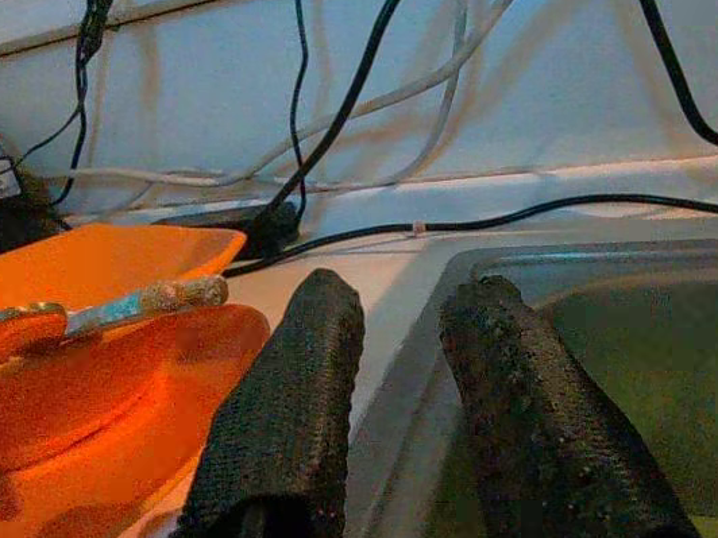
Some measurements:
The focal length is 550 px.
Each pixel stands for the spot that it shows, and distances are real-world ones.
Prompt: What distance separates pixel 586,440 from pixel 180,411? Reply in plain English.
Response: The distance separating pixel 586,440 and pixel 180,411 is roughly 195 mm.

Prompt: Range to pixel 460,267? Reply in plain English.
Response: The scene depth at pixel 460,267 is 324 mm.

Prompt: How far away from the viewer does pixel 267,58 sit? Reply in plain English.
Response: The distance between the lens and pixel 267,58 is 399 mm.

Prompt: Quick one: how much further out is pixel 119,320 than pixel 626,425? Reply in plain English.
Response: Depth-wise, pixel 119,320 exceeds pixel 626,425 by 92 mm.

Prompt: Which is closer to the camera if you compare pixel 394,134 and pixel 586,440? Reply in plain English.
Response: In this photo, of pixel 394,134 and pixel 586,440, the one closer to the camera is pixel 586,440.

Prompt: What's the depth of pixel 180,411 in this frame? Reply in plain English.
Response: Along the camera's viewing axis, pixel 180,411 is 226 mm out.

